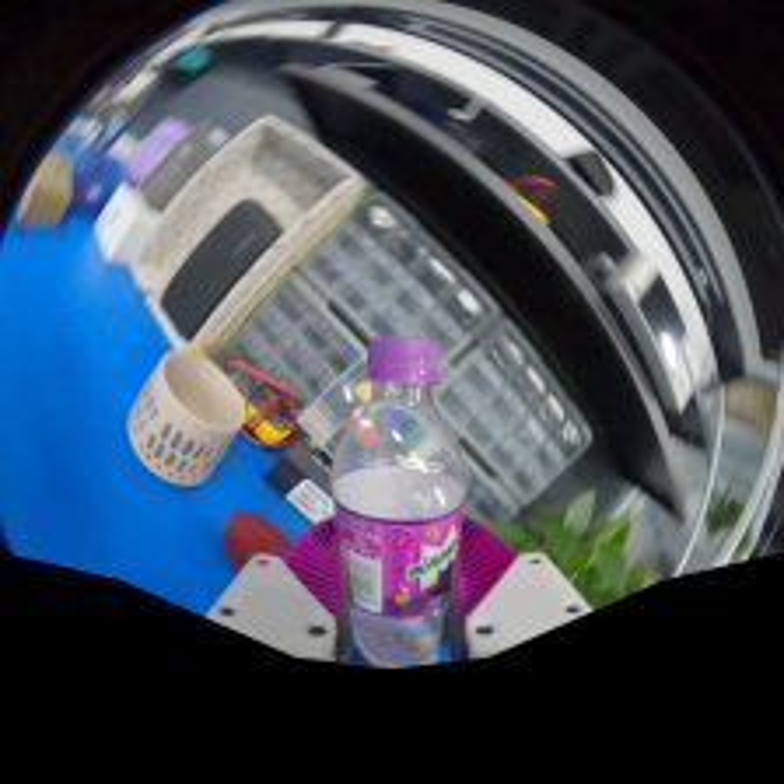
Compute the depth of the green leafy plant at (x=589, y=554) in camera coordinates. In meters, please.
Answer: 0.290 m.
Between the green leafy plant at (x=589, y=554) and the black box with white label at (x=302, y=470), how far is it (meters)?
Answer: 0.382 m.
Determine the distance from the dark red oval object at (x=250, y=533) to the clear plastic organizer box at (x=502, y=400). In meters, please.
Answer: 0.392 m.
